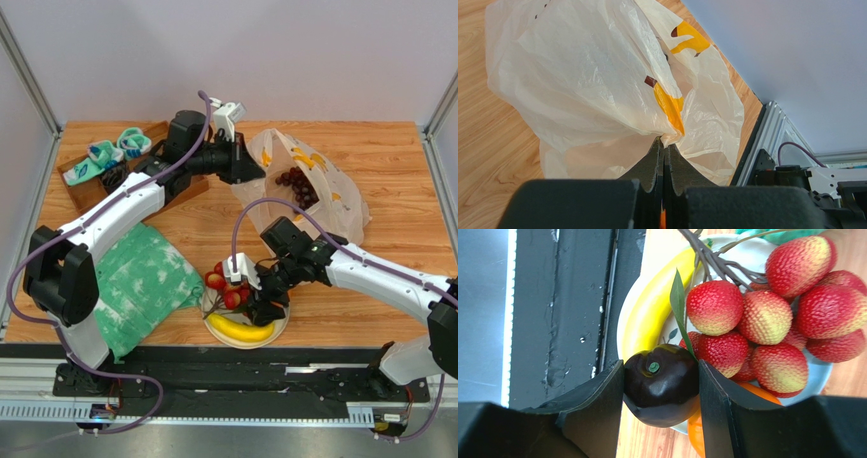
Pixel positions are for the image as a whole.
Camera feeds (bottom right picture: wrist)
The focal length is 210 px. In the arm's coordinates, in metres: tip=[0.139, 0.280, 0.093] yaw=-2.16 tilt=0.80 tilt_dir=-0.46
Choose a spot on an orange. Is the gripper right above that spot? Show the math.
Orange: pixel (696, 432)
Going straight down, the gripper lands at: (659, 365)
Gap right in the image ≈ 0.027 m
Gap up in the image ≈ -0.062 m
Image right, in the arm's axes = (cos(yaw), sin(yaw)) = (cos(-2.16), sin(-2.16)) = (-0.556, -0.831)
Image up, in the arm's axes = (-sin(yaw), cos(yaw)) = (0.831, -0.556)
Move = gap right × image right + gap up × image up = 0.027 × (-0.556, -0.831) + (-0.062) × (0.831, -0.556) = (-0.067, 0.012) m
Target = tip + move = (0.139, 0.280) + (-0.067, 0.012) = (0.072, 0.292) m
Distance to move = √((-0.067)² + 0.012²) = 0.068 m
Lined up (within 0.02 m)? 0.068 ≥ 0.02, so no
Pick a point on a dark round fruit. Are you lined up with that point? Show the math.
Dark round fruit: pixel (662, 384)
Going straight down, the gripper lands at: (659, 365)
Gap right in the image ≈ 0.005 m
Gap up in the image ≈ -0.007 m
Image right, in the arm's axes = (cos(yaw), sin(yaw)) = (cos(-2.16), sin(-2.16)) = (-0.556, -0.831)
Image up, in the arm's axes = (-sin(yaw), cos(yaw)) = (0.831, -0.556)
Move = gap right × image right + gap up × image up = 0.005 × (-0.556, -0.831) + (-0.007) × (0.831, -0.556) = (-0.009, 0.000) m
Target = tip + move = (0.139, 0.280) + (-0.009, 0.000) = (0.130, 0.280) m
Distance to move = √((-0.009)² + 0.000²) = 0.009 m
Lined up (within 0.02 m)? 0.009 < 0.02, so yes
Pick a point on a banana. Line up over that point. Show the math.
Banana: pixel (650, 305)
Going straight down, the gripper lands at: (659, 365)
Gap right in the image ≈ -0.014 m
Gap up in the image ≈ 0.048 m
Image right, in the arm's axes = (cos(yaw), sin(yaw)) = (cos(-2.16), sin(-2.16)) = (-0.556, -0.831)
Image up, in the arm's axes = (-sin(yaw), cos(yaw)) = (0.831, -0.556)
Move = gap right × image right + gap up × image up = -0.014 × (-0.556, -0.831) + 0.048 × (0.831, -0.556) = (0.048, -0.015) m
Target = tip + move = (0.139, 0.280) + (0.048, -0.015) = (0.187, 0.265) m
Distance to move = √(0.048² + (-0.015)²) = 0.050 m
Lined up already (within 0.02 m)? 0.050 ≥ 0.02, so no
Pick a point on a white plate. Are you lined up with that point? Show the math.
White plate: pixel (813, 376)
Going straight down, the gripper lands at: (659, 365)
Gap right in the image ≈ 0.140 m
Gap up in the image ≈ -0.022 m
Image right, in the arm's axes = (cos(yaw), sin(yaw)) = (cos(-2.16), sin(-2.16)) = (-0.556, -0.831)
Image up, in the arm's axes = (-sin(yaw), cos(yaw)) = (0.831, -0.556)
Move = gap right × image right + gap up × image up = 0.140 × (-0.556, -0.831) + (-0.022) × (0.831, -0.556) = (-0.096, -0.104) m
Target = tip + move = (0.139, 0.280) + (-0.096, -0.104) = (0.043, 0.176) m
Distance to move = √((-0.096)² + (-0.104)²) = 0.142 m
Lined up (within 0.02 m)? 0.142 ≥ 0.02, so no
